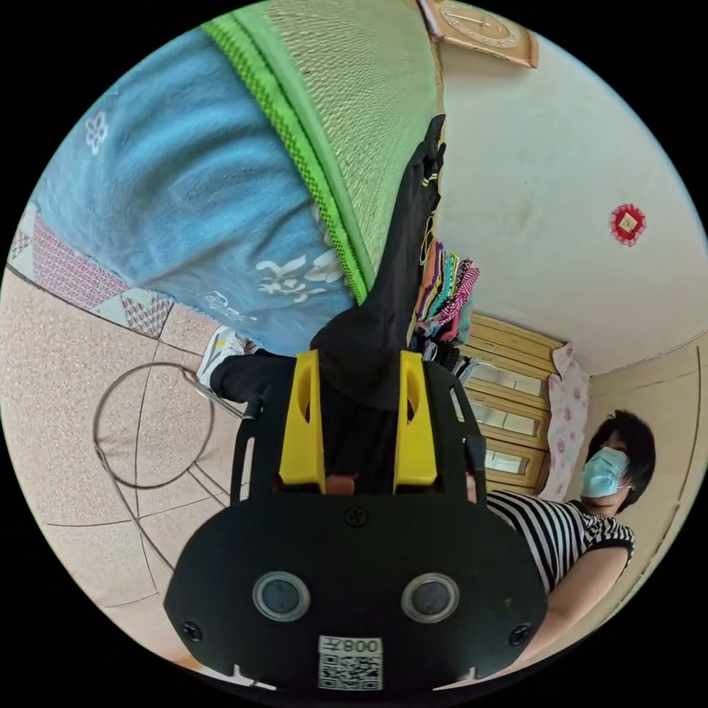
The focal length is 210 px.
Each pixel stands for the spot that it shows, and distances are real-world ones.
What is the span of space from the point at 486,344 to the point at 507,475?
1101 mm

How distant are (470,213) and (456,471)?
3.694ft

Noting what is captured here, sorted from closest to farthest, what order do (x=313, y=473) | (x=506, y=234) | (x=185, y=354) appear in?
1. (x=313, y=473)
2. (x=185, y=354)
3. (x=506, y=234)

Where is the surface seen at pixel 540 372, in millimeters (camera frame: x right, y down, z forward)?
(1529, 95, 1339)

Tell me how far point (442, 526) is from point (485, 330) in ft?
5.925

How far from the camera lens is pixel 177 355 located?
1.620 ft

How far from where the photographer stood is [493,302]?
1.353 m

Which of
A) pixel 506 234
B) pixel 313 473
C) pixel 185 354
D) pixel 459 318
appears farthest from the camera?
pixel 459 318

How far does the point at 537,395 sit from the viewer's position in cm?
133.8

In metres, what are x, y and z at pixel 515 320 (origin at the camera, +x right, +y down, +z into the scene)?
(1.321, -0.342, 1.429)

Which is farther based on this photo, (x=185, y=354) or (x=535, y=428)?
(x=535, y=428)

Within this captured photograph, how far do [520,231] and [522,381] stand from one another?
3.905ft

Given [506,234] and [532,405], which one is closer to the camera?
[506,234]

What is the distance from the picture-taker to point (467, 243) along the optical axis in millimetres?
943

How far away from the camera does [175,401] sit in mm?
496

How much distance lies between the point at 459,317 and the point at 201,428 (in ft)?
4.683

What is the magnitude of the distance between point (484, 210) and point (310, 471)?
1.138 m

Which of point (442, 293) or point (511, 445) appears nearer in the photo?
point (442, 293)

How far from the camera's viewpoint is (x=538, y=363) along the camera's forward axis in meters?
1.358

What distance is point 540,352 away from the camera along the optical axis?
1364 mm

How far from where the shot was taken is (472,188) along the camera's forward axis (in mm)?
619

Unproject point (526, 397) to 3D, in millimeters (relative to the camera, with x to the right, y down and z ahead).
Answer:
(1384, 298, 1359)

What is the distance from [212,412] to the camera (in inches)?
25.15
